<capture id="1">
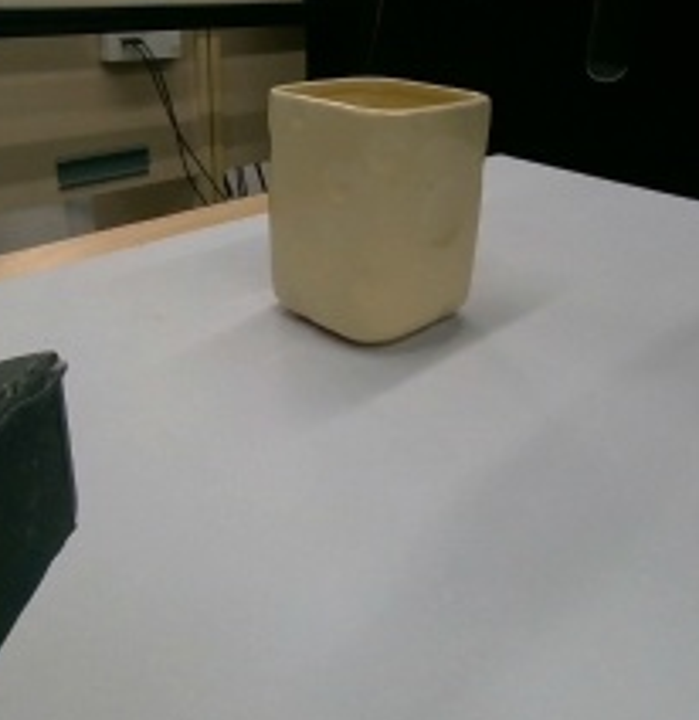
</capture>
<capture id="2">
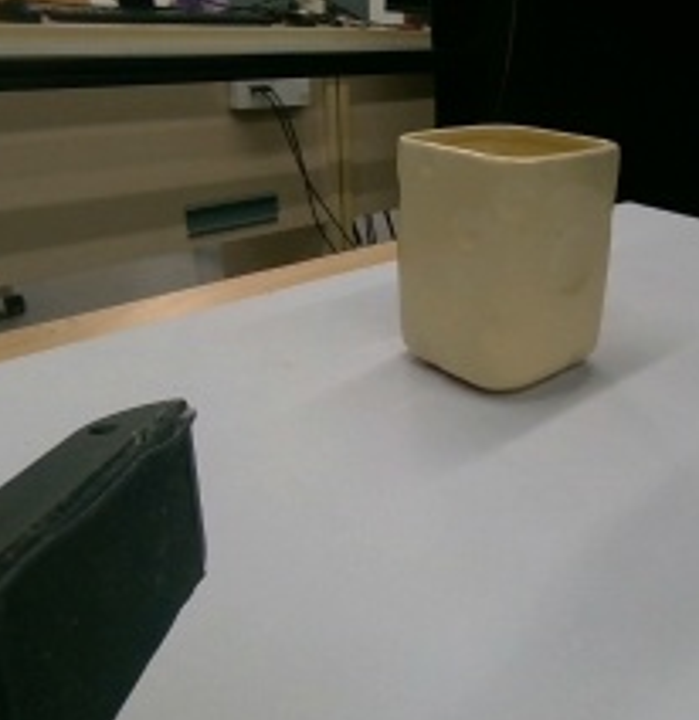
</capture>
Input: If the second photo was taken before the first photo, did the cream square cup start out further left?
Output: no
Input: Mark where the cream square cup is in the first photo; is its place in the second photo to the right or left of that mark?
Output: right
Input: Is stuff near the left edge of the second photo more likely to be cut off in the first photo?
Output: yes
